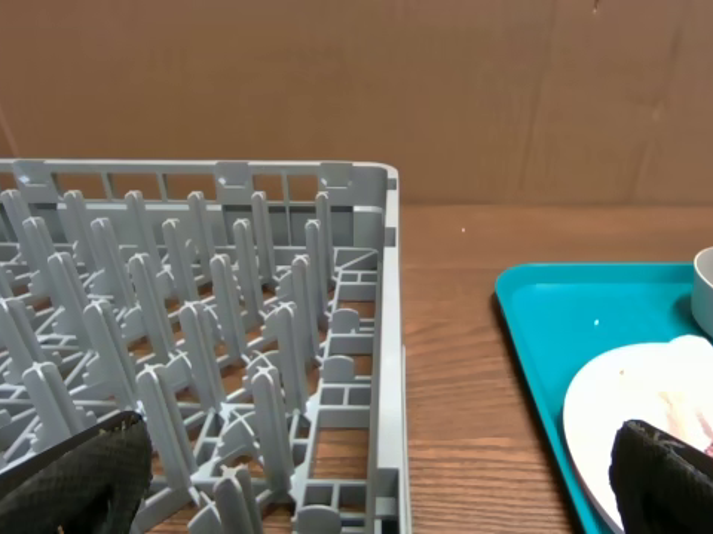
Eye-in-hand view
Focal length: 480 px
Rotate the picture 90 degrees clockwise: which edge, bottom or top, is the rack near (x=204, y=327) now closer to?

top

To set a cup down as far from the teal tray near (x=538, y=356) as possible, which side of the image should it go on, right or left?

left

